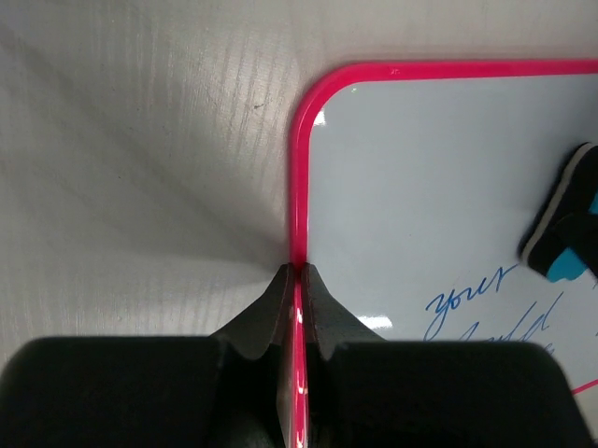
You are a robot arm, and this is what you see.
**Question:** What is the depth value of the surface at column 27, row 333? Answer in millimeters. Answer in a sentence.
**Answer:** The distance from the camera to the surface at column 27, row 333 is 122 mm.

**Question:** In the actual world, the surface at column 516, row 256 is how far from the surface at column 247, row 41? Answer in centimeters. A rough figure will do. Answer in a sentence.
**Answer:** The distance from the surface at column 516, row 256 to the surface at column 247, row 41 is 17 cm.

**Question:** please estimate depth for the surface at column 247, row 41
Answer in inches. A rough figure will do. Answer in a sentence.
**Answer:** In camera coordinates, the surface at column 247, row 41 has a depth of 4 in.

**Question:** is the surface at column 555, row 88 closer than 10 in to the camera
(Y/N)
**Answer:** Y

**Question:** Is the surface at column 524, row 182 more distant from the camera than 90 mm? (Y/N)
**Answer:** Y

